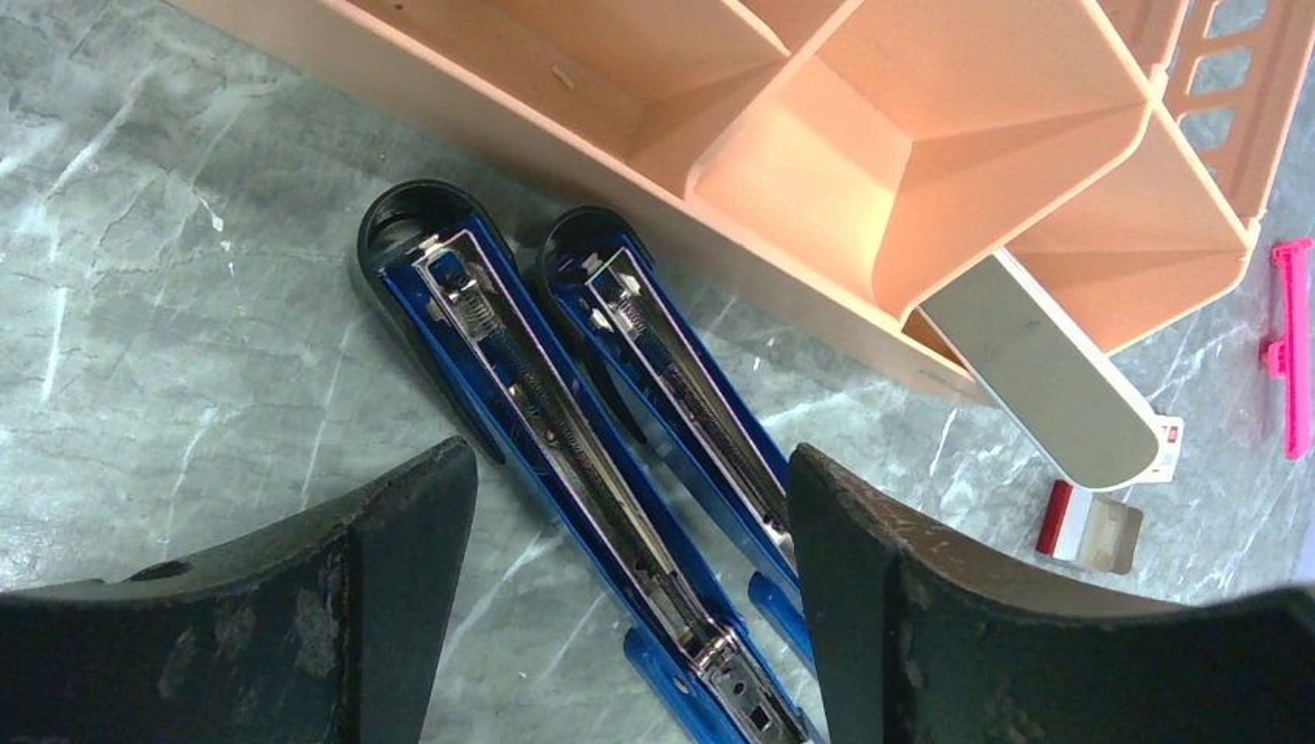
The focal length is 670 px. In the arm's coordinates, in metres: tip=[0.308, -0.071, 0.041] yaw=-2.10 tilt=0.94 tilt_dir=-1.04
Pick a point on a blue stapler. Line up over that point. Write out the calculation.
Blue stapler: pixel (669, 394)
Spot straight below the gripper: (598, 443)
Gap right in the image ≈ 0.018 m
Gap up in the image ≈ 0.011 m
Image right, in the arm's axes = (cos(yaw), sin(yaw)) = (cos(-2.10), sin(-2.10)) = (-0.505, -0.863)
Image up, in the arm's axes = (-sin(yaw), cos(yaw)) = (0.863, -0.505)
Move = gap right * image right + gap up * image up = 0.018 * (-0.505, -0.863) + 0.011 * (0.863, -0.505) = (0.000, -0.021) m
New position = tip + move = (0.308, -0.071) + (0.000, -0.021) = (0.308, -0.092) m
Distance to move = sqrt(0.000^2 + (-0.021)^2) = 0.021 m
Already lined up (within 0.02 m)? 0.021 >= 0.02, so no
